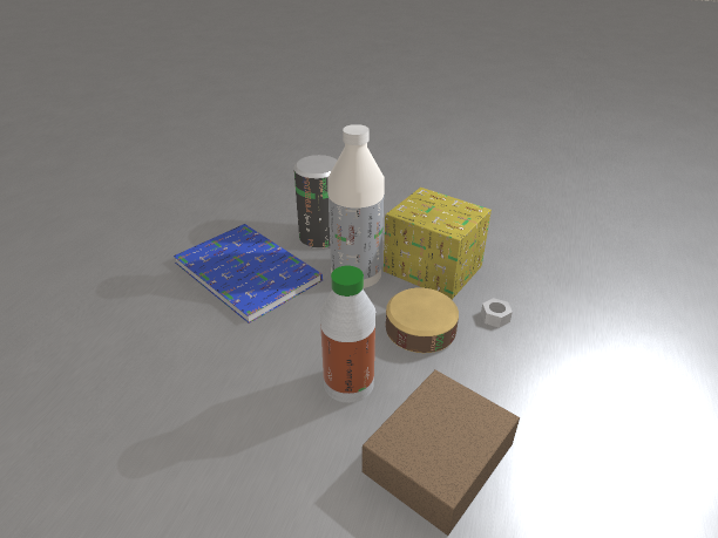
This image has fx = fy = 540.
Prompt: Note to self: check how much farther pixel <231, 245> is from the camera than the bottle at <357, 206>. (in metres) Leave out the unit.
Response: 0.134

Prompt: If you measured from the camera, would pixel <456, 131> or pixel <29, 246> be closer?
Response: pixel <29, 246>

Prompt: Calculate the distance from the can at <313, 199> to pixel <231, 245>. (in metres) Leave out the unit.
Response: 0.141

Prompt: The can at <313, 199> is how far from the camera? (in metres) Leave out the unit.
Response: 0.741

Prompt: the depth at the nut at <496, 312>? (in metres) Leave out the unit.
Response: 0.681

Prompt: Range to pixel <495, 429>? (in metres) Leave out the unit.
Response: 0.490

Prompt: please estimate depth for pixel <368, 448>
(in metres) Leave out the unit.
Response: 0.474

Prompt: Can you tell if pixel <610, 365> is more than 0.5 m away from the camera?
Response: Yes

